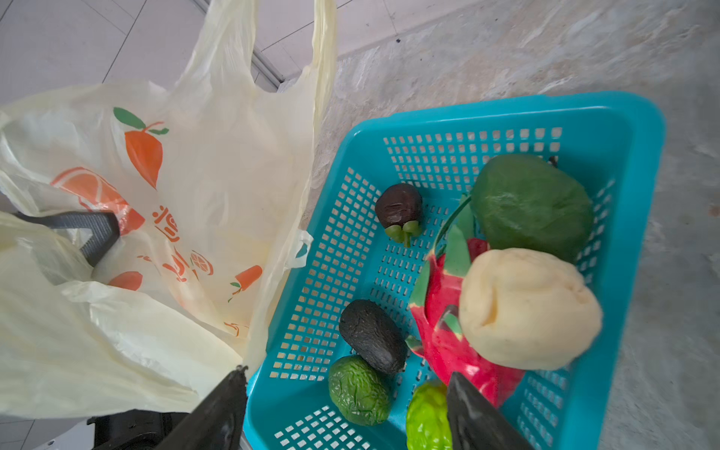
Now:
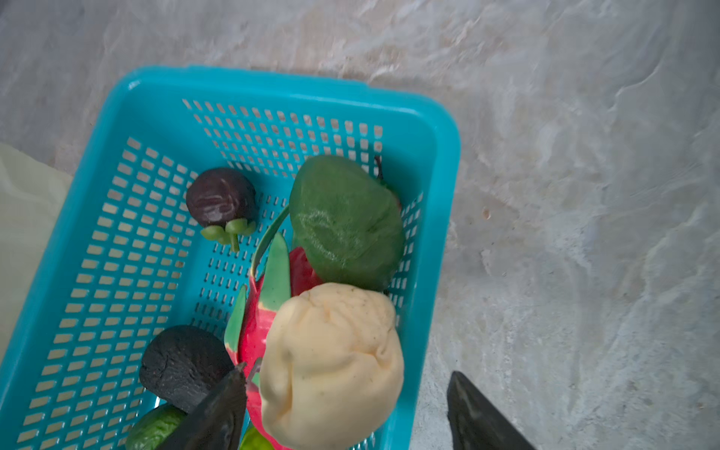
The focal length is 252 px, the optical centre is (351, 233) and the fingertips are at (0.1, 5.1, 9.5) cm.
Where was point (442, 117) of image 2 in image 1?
[641, 105]
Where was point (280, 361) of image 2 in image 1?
[485, 285]
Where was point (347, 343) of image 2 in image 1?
[545, 275]
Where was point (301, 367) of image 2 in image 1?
[507, 283]
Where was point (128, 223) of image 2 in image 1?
[341, 222]
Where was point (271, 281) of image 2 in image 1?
[452, 256]
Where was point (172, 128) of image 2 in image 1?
[372, 159]
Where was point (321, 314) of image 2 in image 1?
[518, 256]
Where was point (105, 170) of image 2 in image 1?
[336, 188]
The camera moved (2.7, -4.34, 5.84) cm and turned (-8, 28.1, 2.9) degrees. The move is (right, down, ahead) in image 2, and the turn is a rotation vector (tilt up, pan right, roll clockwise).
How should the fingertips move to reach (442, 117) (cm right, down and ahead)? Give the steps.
Match in image 1: (641, 105)
Lens distortion: small, but non-square pixels can throw off triangulation
Depth ≈ 14.5 cm
Right of the camera ≈ 5.3 cm
Down from the camera ≈ -6.2 cm
Offset = (right, down, depth) - fingertips = (5.3, -6.2, 14.5) - (0.1, 5.1, 9.5) = (5.2, -11.3, 5.0) cm
Between the fingers? no
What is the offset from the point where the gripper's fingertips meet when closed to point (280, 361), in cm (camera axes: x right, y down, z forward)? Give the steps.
Match in image 1: (485, 285)
Lens distortion: small
Without the rotation = (485, 285) rotated by (8, -28.1, -2.9) degrees = (351, 242)
Disparity in y = 242 - 361 = -119 px
Pixels from centre = 242 - 233 = 9 px
Depth = (focal length * move down - pixels from centre * move ahead) / disparity = (252 * (-4.34) - 9 * 5.84) / (-119) = (-1093.68 - 52.56) / (-119) = -1146.24 / (-119) = 9.6 cm
Right of the camera ≈ -2.7 cm
Down from the camera ≈ 4.5 cm
Offset = (right, down, depth) - fingertips = (-2.7, 4.5, 9.6) - (0.1, 5.1, 9.5) = (-2.8, -0.6, 0.1) cm
Between the fingers? maybe
